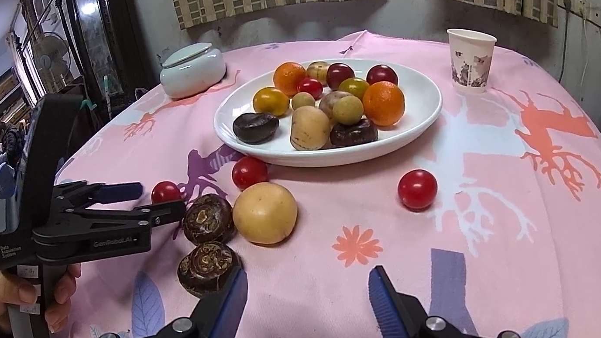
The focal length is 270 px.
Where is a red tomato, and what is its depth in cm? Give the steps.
Pixel: (418, 184)
Opposite edges: (417, 169), (417, 210)
Span in pixels = 210 - 169 = 41 px
True span ≈ 2.9 cm
Depth = focal length × true span / span in pixels = 270 × 2.9 / 41 = 19.1 cm
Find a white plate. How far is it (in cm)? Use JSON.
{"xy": [423, 95], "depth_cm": 27.1}
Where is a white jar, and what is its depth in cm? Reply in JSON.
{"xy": [195, 67], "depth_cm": 42.0}
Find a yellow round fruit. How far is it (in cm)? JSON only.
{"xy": [268, 99], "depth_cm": 28.4}
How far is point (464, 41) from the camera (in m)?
0.253
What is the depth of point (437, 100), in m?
0.233
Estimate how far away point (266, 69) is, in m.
0.439
